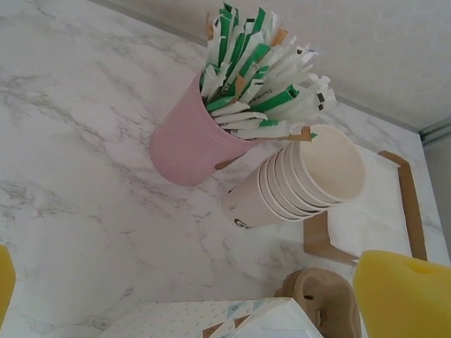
Do you know how far the fingertips are from the pink cup located at x=191, y=147?
[a] 32 centimetres [b] 58 centimetres
Answer: a
